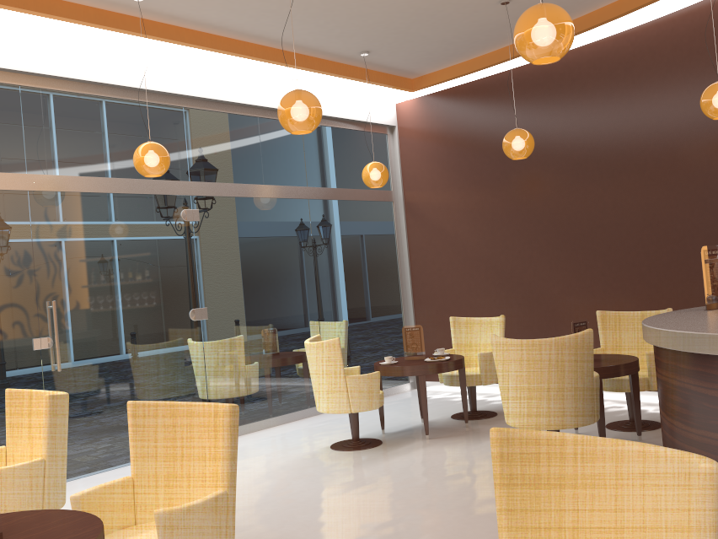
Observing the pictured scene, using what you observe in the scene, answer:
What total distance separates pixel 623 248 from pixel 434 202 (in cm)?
262

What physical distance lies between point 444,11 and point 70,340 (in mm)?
4601

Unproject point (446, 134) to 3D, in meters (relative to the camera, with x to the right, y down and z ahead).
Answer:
(1.10, -1.70, 9.42)

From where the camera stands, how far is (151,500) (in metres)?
3.49

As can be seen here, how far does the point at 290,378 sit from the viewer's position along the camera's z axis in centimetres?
834

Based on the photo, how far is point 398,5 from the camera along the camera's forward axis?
6919 mm

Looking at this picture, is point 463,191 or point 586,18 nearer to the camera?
point 586,18

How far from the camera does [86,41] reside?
22.1 ft

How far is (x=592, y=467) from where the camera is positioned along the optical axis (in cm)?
209

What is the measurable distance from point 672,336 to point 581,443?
1897mm

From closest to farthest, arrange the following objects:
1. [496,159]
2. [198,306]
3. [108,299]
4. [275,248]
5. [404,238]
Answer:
[108,299] < [198,306] < [275,248] < [496,159] < [404,238]

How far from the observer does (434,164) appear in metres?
9.57

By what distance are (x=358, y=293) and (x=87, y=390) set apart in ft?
12.0

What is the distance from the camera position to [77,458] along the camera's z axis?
21.3 ft

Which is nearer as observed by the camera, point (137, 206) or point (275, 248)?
point (137, 206)

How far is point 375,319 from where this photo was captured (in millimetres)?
9461

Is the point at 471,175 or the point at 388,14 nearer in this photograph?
the point at 388,14

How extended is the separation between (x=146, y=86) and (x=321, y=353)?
309cm

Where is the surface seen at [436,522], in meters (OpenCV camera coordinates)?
(0.46, 1.52, 4.50)

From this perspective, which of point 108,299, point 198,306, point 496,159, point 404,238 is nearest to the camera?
point 108,299

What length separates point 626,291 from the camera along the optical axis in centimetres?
779

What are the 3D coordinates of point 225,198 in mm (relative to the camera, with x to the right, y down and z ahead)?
(-1407, -746, 7872)

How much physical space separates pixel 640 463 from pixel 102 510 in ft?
7.86
